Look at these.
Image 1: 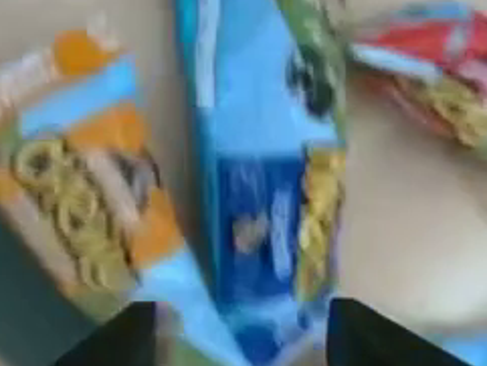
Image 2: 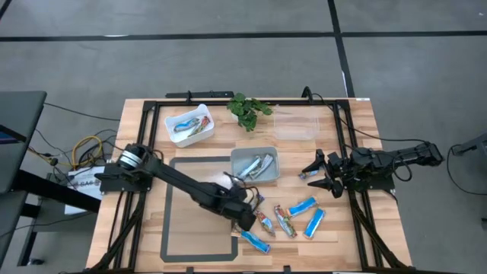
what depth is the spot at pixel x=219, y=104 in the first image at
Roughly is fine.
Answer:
Estimated at 5 inches.
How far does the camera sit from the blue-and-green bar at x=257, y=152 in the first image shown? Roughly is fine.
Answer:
That's 5 inches.
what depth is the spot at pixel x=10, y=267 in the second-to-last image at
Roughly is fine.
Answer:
Looks like 6 inches.
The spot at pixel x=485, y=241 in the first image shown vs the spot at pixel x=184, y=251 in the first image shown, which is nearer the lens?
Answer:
The closer one is the spot at pixel x=184, y=251 in the first image shown.
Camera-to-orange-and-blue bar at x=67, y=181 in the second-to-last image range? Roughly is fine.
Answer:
It's about 5 inches away.
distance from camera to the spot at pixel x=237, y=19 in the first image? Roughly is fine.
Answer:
Depth: 5 inches.
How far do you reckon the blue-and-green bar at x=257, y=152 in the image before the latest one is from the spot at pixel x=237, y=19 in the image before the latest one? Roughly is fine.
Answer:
I get 1 inch.
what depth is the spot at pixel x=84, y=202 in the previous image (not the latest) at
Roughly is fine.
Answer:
About 5 inches.
